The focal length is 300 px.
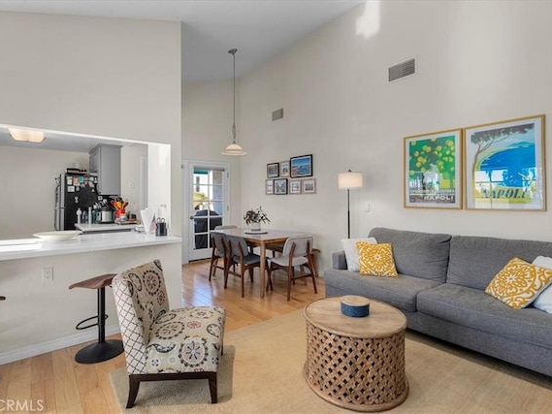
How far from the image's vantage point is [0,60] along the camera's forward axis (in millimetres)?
2285

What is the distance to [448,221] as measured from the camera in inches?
134

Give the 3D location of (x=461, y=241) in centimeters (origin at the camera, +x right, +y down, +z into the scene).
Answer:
(181, 34, 301)

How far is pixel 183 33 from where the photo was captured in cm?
401

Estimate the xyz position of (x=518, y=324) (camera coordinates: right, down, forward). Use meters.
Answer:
(1.63, 0.79, 2.08)

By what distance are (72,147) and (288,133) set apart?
423 cm

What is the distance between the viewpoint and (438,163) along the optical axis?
343 cm

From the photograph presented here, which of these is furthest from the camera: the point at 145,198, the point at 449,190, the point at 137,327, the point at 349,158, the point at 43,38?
the point at 145,198

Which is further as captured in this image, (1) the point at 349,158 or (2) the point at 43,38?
(1) the point at 349,158

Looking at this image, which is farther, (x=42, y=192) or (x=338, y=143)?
(x=42, y=192)

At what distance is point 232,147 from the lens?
4.81 meters

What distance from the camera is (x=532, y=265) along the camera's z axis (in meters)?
2.37

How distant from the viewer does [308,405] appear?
1838 mm

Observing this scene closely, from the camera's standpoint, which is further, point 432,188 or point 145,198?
point 145,198

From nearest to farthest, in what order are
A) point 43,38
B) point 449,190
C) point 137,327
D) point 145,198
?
point 137,327
point 43,38
point 449,190
point 145,198

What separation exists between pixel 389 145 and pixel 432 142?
53cm

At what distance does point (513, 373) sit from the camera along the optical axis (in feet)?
7.18

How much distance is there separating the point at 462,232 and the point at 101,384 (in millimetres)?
3561

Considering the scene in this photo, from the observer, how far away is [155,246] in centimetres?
304

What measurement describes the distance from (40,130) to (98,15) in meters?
1.20

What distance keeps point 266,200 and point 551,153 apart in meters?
4.12

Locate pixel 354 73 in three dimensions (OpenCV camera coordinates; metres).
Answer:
(1.10, -1.88, 4.26)

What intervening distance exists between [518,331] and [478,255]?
87 centimetres
